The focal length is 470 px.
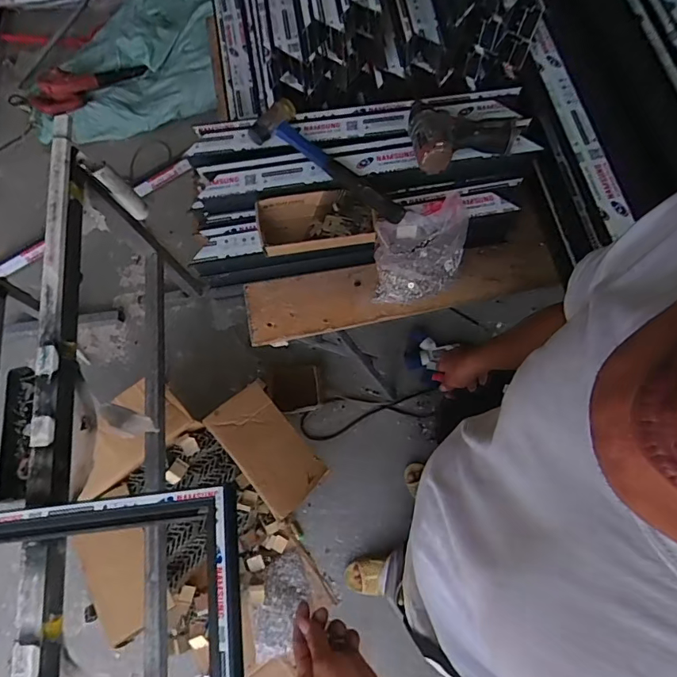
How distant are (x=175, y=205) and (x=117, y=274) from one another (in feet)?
1.02

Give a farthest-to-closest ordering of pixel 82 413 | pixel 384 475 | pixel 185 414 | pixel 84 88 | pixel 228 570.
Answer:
pixel 84 88 > pixel 384 475 > pixel 185 414 > pixel 82 413 > pixel 228 570

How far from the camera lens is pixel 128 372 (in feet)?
5.12

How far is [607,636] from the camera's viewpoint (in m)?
0.22

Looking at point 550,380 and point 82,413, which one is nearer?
point 550,380

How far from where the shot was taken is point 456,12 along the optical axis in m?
0.67

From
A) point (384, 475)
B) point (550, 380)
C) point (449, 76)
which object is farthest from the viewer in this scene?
point (384, 475)

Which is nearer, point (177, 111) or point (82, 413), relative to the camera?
point (82, 413)

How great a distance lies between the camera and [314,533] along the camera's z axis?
1.36m

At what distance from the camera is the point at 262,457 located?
121.2 cm

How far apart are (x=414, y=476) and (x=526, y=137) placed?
961 mm

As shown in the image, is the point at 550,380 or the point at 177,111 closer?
the point at 550,380

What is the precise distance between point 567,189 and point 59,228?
3.013ft

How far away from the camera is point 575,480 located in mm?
274

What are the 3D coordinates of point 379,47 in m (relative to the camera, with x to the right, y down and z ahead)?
(0.065, -0.465, 0.744)

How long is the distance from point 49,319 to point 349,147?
0.61 m

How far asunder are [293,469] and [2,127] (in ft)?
5.30

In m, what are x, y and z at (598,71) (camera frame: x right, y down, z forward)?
(0.532, -0.547, 0.954)

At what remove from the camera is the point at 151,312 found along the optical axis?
1.36 meters

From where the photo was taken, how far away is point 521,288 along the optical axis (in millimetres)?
845

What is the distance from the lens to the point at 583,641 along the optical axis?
23.2 cm

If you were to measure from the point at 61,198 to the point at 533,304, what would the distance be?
1229 mm

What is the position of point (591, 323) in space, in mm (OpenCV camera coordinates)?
(168, -10, 309)
